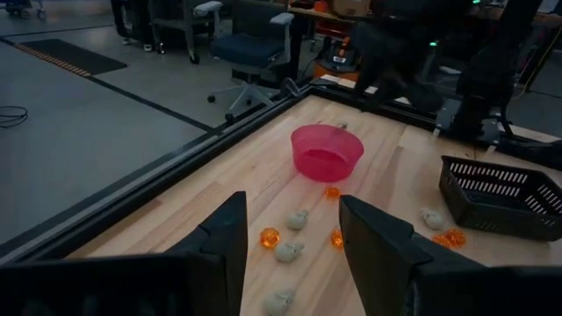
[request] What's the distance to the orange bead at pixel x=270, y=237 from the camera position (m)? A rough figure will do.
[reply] 0.34
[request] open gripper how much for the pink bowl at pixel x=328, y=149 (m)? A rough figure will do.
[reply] 0.11
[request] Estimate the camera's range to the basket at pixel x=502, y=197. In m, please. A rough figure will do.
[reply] 0.45
